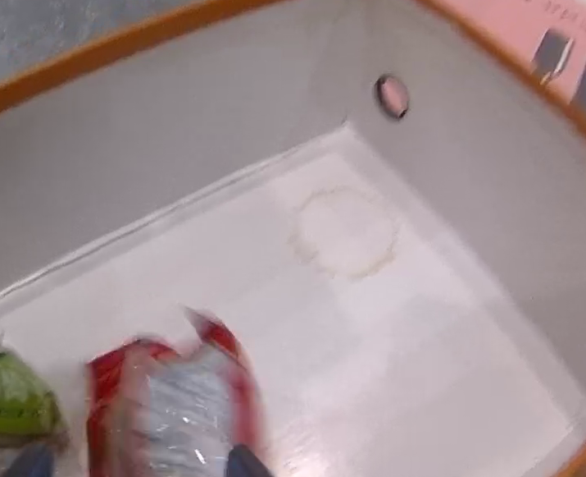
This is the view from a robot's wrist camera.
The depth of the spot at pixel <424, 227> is thirty-five centimetres.
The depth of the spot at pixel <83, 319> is thirty centimetres.
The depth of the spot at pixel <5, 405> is twenty-one centimetres.
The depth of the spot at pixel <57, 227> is twenty-nine centimetres.
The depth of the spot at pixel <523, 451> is twenty-eight centimetres.
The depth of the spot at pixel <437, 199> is thirty-five centimetres.
